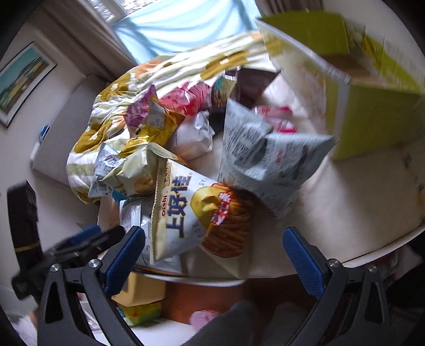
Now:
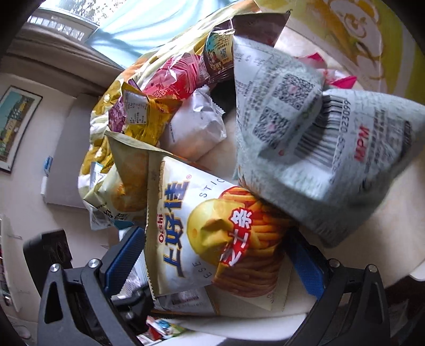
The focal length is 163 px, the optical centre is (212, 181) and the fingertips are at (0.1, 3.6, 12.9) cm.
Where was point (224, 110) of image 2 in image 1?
[215, 132]
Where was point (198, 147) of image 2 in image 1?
[192, 152]
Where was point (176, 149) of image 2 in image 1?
[177, 150]
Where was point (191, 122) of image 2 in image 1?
[191, 134]
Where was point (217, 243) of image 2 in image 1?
[210, 209]
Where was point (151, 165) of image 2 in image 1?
[160, 164]
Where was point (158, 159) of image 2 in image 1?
[166, 161]
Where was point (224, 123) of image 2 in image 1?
[213, 141]
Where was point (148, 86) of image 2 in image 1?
[165, 98]
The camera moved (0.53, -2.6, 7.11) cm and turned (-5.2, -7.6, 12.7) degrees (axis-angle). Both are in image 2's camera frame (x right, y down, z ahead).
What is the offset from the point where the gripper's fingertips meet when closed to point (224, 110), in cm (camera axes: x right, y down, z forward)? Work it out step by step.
Match in image 1: (215, 132)
Lens distortion: small
Without the rotation = (215, 132) rotated by (5.2, 7.6, -12.7) degrees = (224, 113)
Shift in y = 113 - 110 = 3 px, too small to triangulate
Depth ~ 18.3 cm
Right of the camera ~ 1.4 cm
Down from the camera ~ -8.5 cm
Offset = (right, down, depth) - fingertips = (1.4, -8.5, 18.3) - (0.1, 3.6, 12.9) = (1.3, -12.1, 5.4) cm
Would closing now pinch that exact spot? no
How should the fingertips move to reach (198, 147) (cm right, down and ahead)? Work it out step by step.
Match in image 1: (192, 152)
Lens distortion: small
Without the rotation = (192, 152) rotated by (5.2, 7.6, -12.7) degrees = (206, 140)
Shift in x = 206 - 198 = 8 px, too small to triangulate
Depth ~ 17.7 cm
Right of the camera = (x - centre x) * depth / focal length = (198 - 212) * 17.7 / 163 = -1.5 cm
Down from the camera = (y - centre y) * depth / focal length = (147 - 181) * 17.7 / 163 = -3.7 cm
Offset = (right, down, depth) - fingertips = (-1.5, -3.7, 17.7) - (0.1, 3.6, 12.9) = (-1.6, -7.3, 4.8) cm
Would closing now pinch that exact spot? no
